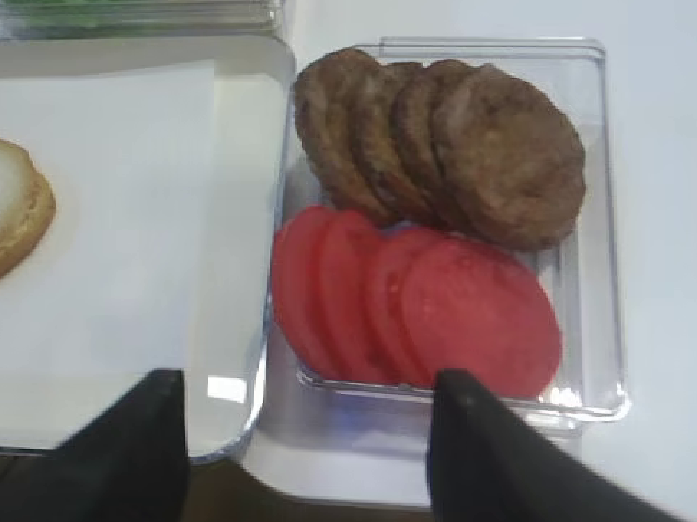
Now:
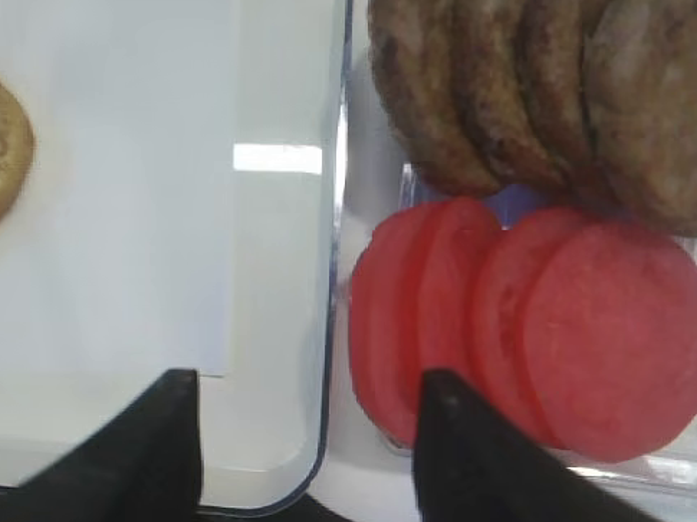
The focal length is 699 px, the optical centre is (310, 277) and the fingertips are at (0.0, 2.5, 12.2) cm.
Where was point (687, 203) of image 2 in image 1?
[511, 215]
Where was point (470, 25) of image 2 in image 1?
[358, 101]
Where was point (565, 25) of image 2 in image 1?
[419, 102]
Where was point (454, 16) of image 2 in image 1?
[350, 100]
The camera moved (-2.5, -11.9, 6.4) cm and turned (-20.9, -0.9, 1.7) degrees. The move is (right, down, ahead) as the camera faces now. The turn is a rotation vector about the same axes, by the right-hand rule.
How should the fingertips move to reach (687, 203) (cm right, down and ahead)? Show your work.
Same point in image 1: (511, 215)
Lens distortion: small
Without the rotation = (511, 215) rotated by (20.9, 0.9, -1.7) degrees = (540, -72)
Disparity in y = -72 − 203 = -275 px
Pixels from centre = -72 − 277 = -349 px
Depth = (focal length × move down − pixels from centre × move ahead) / disparity = (699 × (-11.9) − (-349) × 6.4) / (-275) = (-8318.1 − (-2233.6)) / (-275) = -6084.5 / (-275) = 22.1 cm
Right of the camera = (x − centre x) × depth / focal length = (687 − 310) × 22.1 / 699 = 11.9 cm
Down from the camera = (y − centre y) × depth / focal length = (203 − 277) × 22.1 / 699 = -2.3 cm
Offset = (right, down, depth) − fingertips = (11.9, -2.3, 22.1) − (0.0, 2.5, 12.2) = (11.9, -4.8, 9.9) cm
Is that point where the fingertips would close? no
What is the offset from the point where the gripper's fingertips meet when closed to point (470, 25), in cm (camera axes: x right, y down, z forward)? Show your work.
Same point in image 1: (358, 101)
Lens distortion: small
Without the rotation = (358, 101) rotated by (20.9, 0.9, -1.7) degrees = (369, -215)
Disparity in y = -215 − 25 = -240 px
Pixels from centre = -215 − 277 = -492 px
Depth = (focal length × move down − pixels from centre × move ahead) / disparity = (699 × (-11.9) − (-492) × 6.4) / (-240) = (-8318.1 − (-3148.8)) / (-240) = -5169.3 / (-240) = 21.5 cm
Right of the camera = (x − centre x) × depth / focal length = (470 − 310) × 21.5 / 699 = 4.9 cm
Down from the camera = (y − centre y) × depth / focal length = (25 − 277) × 21.5 / 699 = -7.8 cm
Offset = (right, down, depth) − fingertips = (4.9, -7.8, 21.5) − (0.0, 2.5, 12.2) = (4.9, -10.3, 9.3) cm
Is that point where the fingertips would close? no
